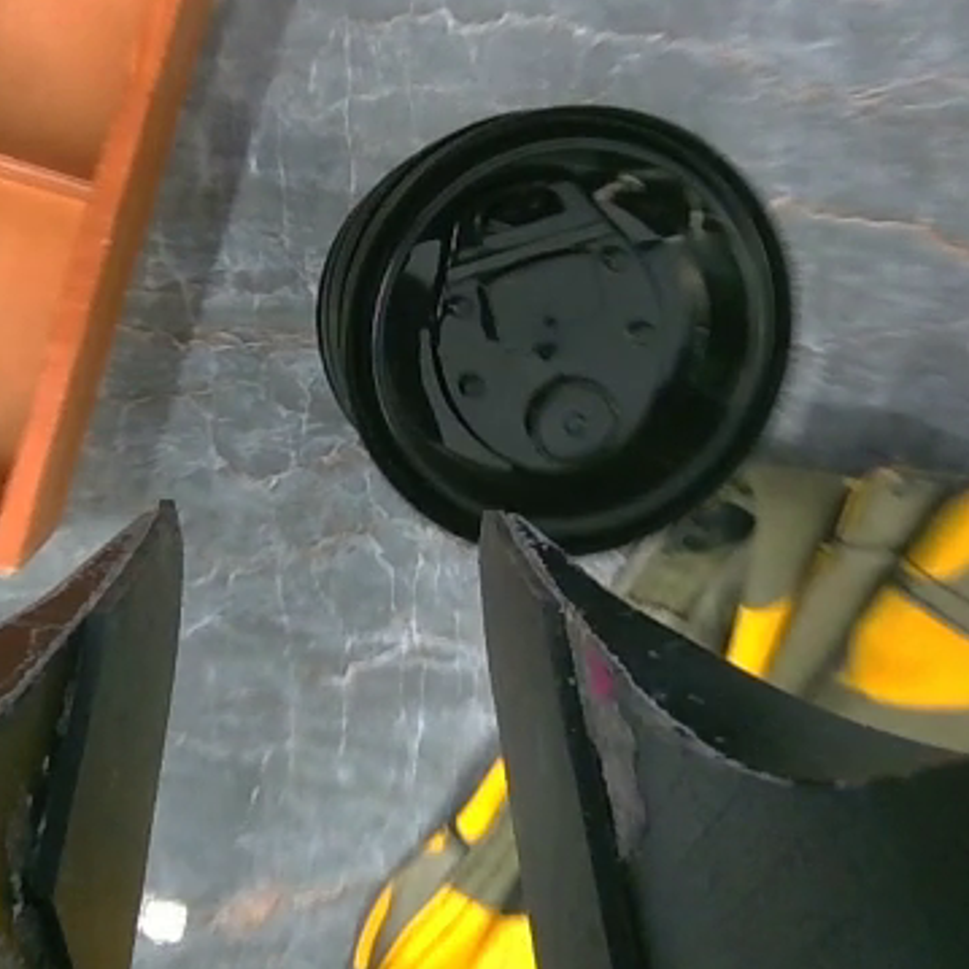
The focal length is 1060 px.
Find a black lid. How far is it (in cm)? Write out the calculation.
Location: (554, 298)
Edge pixels: (364, 445), (760, 207)
Span in pixels = √((760 - 364)² + (445 - 207)²) = 462 px
Real span ≈ 9.1 cm
Depth = focal length × real span / span in pixels = 1060 × 9.1 / 462 = 20.9 cm
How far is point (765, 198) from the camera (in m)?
0.292
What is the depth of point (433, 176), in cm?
20.7
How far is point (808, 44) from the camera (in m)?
0.289
